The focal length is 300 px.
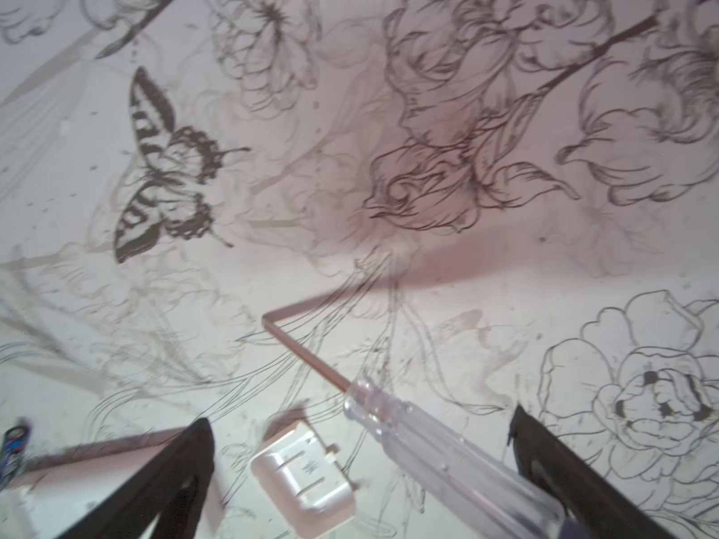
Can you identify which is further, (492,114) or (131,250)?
(131,250)

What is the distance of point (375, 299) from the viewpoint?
15.2cm

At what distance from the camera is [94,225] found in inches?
6.39

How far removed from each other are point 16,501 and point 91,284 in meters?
0.159

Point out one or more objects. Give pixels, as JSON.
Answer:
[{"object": "clear-handled screwdriver", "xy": [428, 444]}]

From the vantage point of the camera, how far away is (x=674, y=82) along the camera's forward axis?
0.398 ft

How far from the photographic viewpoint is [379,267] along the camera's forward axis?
0.148 meters

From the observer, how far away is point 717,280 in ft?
0.435

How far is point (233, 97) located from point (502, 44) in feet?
0.400

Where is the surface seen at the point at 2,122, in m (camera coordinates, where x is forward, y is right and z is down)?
(0.158, -0.187, -0.072)

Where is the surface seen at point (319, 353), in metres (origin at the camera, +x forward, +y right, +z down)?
(0.160, -0.021, 0.041)

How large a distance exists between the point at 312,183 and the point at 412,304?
0.073 m

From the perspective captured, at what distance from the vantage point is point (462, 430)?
158 millimetres

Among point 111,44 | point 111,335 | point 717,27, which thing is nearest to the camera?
point 717,27

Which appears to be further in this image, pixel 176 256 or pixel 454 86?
pixel 176 256

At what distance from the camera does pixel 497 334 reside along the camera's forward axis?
0.148m

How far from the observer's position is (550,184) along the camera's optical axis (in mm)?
133
